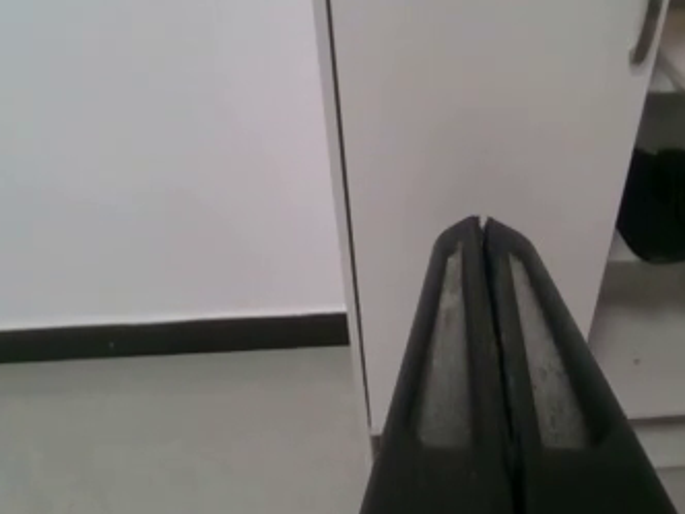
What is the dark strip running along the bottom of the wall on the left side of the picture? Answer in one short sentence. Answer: It is a dark baseboard.
I need the actual distance from pixel (77, 223) to pixel (199, 164), not the on-screen one. A rough figure will do. Answer: approx. 0.19m
Tell which is farther away: pixel (382, 248) or pixel (133, 294). Answer: pixel (133, 294)
Measure the straight-line distance from the floor @ (79, 490) to pixel (337, 337). A rough figure will do. Answer: approx. 0.40m
How far apart, point to point, are pixel (440, 133) and pixel (382, 248)? A rough figure will do. Answer: approx. 0.12m
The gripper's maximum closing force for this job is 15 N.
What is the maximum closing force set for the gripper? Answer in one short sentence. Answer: The maximum closing force is 15 N.
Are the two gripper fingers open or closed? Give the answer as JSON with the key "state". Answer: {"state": "closed"}
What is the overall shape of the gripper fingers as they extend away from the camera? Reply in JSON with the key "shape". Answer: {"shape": "tapered, narrowing to a rounded tip"}
